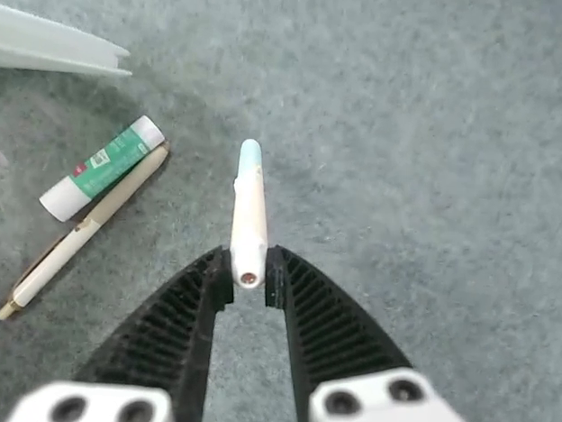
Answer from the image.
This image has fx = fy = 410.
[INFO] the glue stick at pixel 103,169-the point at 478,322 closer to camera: glue stick at pixel 103,169
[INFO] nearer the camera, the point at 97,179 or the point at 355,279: point at 97,179
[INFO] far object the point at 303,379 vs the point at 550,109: point at 550,109
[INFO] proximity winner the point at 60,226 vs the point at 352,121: point at 60,226
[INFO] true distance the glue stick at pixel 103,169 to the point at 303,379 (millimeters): 199
